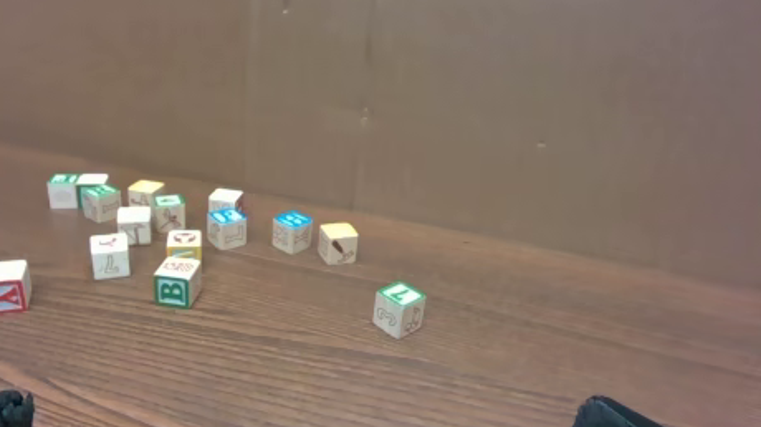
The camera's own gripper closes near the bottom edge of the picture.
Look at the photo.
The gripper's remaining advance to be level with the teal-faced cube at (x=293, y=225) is 41.0 centimetres.
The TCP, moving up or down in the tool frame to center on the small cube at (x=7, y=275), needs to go 13.7 centimetres down.
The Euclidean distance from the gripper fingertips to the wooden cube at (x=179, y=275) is 35.7 centimetres.
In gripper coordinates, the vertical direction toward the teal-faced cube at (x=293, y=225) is down.
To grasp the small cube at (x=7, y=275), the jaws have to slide left.
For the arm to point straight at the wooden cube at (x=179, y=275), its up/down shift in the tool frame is 14.6 centimetres down.
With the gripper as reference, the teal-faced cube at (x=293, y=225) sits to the left.
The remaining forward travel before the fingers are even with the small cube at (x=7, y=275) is 28.8 centimetres.
